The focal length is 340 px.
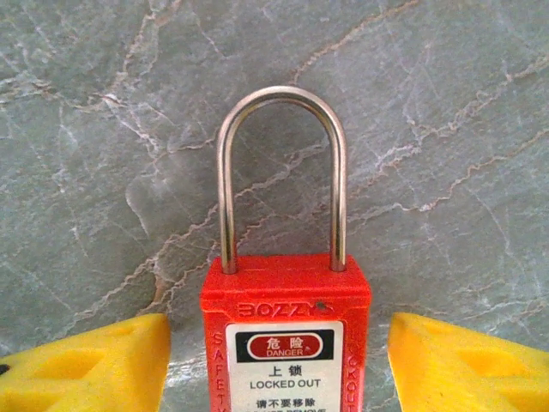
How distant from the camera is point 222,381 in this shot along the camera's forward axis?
0.08m

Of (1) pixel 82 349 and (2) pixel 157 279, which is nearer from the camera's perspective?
(1) pixel 82 349

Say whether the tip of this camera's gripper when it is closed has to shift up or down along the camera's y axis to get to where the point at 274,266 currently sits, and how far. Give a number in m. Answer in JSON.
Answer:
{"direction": "up", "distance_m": 0.019}

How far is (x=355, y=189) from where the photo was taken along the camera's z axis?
3.54 inches

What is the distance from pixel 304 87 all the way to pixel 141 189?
50 mm

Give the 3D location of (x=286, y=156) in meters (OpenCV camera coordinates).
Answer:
(0.002, -0.012, 0.087)

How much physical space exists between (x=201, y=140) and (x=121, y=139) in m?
0.02

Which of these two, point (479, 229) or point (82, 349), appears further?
point (479, 229)

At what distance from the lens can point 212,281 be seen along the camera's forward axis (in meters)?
0.08

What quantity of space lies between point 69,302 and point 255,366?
0.191 feet

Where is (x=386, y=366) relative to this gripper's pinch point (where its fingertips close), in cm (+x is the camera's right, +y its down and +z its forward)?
(3.3, 1.5, 1.0)

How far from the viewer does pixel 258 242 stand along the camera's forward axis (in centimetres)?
9.3

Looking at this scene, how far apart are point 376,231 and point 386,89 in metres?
0.04

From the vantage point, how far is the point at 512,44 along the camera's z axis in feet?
0.27

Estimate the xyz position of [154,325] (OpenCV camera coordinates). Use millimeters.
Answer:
(-31, 31, 83)

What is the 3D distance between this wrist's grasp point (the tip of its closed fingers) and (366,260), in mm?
31

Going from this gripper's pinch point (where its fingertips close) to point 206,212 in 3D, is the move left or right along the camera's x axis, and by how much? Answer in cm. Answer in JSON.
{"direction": "left", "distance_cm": 2.0}

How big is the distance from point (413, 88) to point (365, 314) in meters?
0.06

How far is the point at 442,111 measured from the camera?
0.280 feet

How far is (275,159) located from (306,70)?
0.02 m

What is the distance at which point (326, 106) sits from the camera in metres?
0.08

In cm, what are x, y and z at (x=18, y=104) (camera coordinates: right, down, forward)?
(-6.5, -2.5, 8.3)

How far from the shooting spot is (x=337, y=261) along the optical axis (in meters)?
0.08

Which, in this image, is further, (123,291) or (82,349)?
(123,291)

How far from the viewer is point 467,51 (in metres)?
0.08
